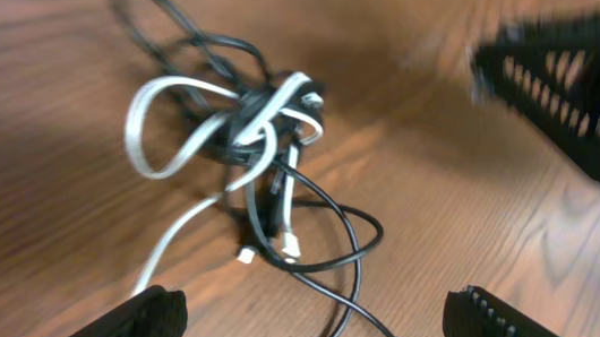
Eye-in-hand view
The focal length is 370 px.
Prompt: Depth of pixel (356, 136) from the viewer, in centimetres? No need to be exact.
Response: 31 cm.

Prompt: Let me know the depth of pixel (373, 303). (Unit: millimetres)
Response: 263 mm.

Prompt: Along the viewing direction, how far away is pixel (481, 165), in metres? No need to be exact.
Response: 0.36 m.

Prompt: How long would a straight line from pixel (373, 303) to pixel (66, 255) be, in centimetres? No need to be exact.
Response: 20 cm.

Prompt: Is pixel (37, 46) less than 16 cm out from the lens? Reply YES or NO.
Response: NO.

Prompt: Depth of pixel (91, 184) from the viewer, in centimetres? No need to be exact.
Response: 22 cm.

